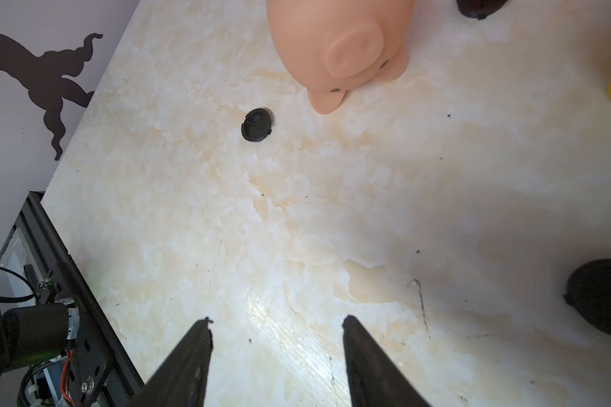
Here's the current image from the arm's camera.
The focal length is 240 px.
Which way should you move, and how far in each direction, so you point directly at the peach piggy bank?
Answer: Right 3.7 cm, then up 10.6 cm
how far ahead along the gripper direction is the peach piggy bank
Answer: 11.1 cm
